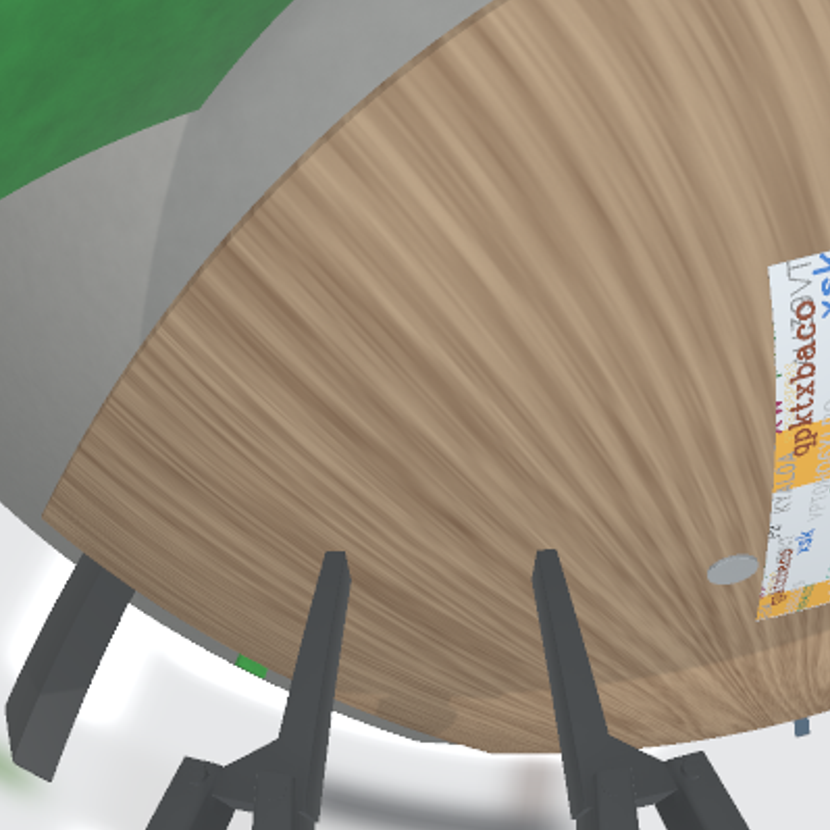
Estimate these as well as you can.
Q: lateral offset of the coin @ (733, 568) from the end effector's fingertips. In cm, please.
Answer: For the fingers to line up with the coin @ (733, 568), the hand should shift 12.1 centimetres to the right.
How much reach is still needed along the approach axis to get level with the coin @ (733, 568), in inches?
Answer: The remaining forward travel before the fingers are even with the coin @ (733, 568) is 1.2 inches.
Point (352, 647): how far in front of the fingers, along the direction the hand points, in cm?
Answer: Ignoring sideways offset, point (352, 647) is ahead of the fingertips along the tool axis by 10.3 centimetres.
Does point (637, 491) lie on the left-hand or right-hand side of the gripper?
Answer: Measured against the claw, point (637, 491) lies right.
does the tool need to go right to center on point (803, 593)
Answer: Yes.
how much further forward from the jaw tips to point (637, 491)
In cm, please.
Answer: Along the tool axis, point (637, 491) sits beyond the tool tip by 3.4 centimetres.
